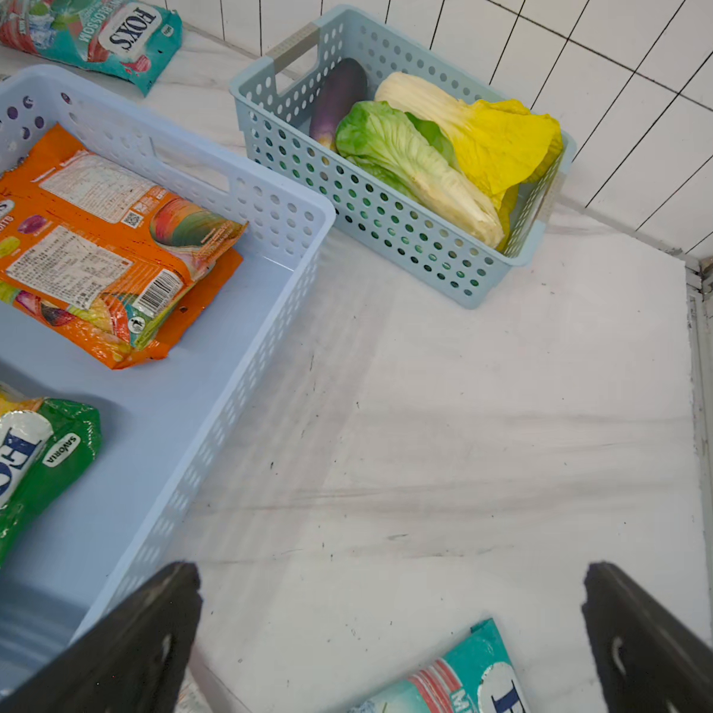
What lateral offset do the fingertips have to make up to be aligned with the teal bag near (454, 679)? Reply in plain English. -> Relative to the jaws, the side-to-side position of the teal bag near (454, 679) is 39 millimeters to the right.
From the camera's perspective on the wrist, up or down to point at the teal bag near (454, 679)? Reply in plain English. -> In image space, the end effector points at the teal bag near (454, 679) after moving down.
How far apart are the fingertips and the periwinkle basket near (233, 396)? Reply in plain English. -> Measured at the fingertips, my distance to the periwinkle basket near (233, 396) is 180 millimeters.
How far is the teal bag near (454, 679) beyond where the jaws currently end, along the gripper axis? Reply in plain English. -> Along the gripper's pointing direction, the teal bag near (454, 679) lies ahead of the fingertips by 80 millimeters.
